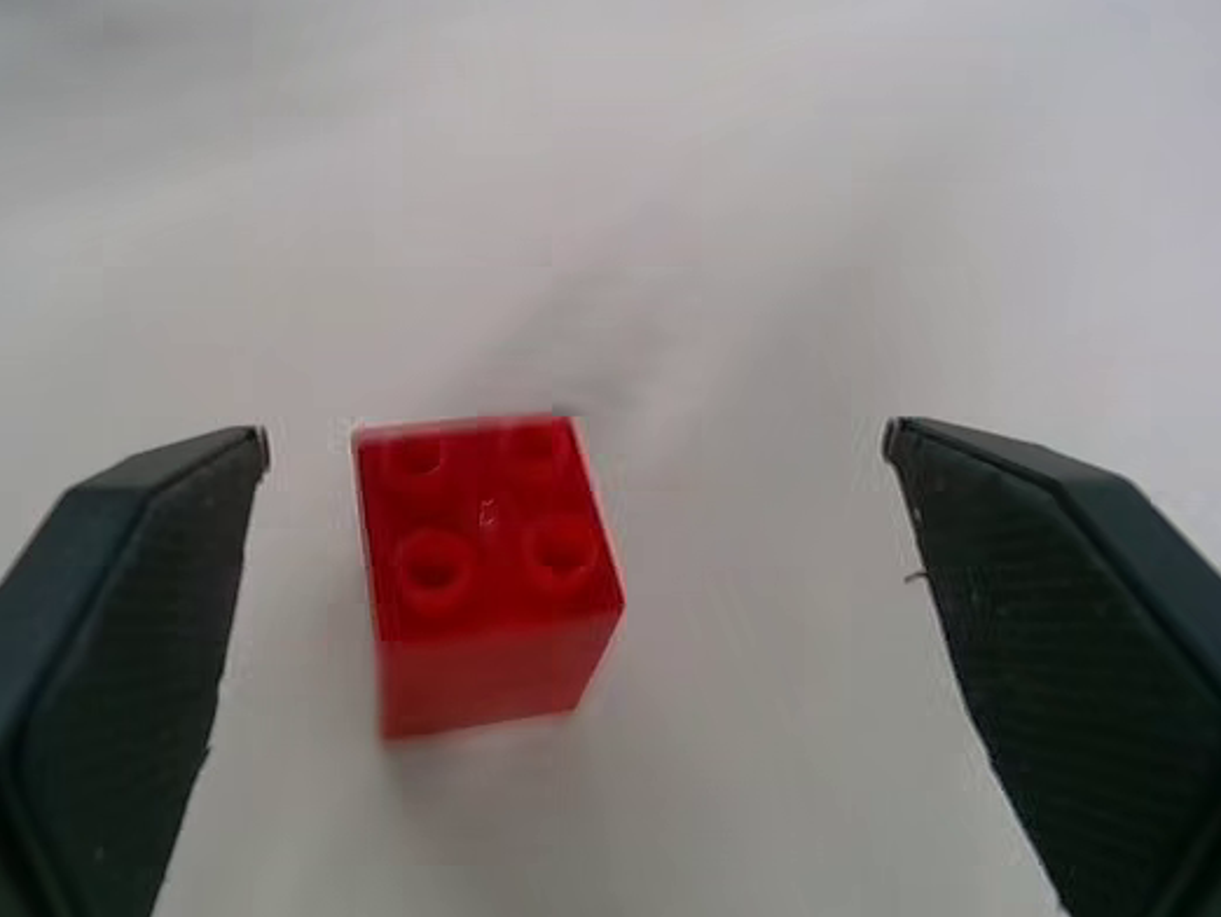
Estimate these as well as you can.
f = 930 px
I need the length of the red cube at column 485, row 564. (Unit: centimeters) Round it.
approx. 5 cm
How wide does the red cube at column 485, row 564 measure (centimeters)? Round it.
approx. 3 cm
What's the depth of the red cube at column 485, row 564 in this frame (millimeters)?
approx. 121 mm
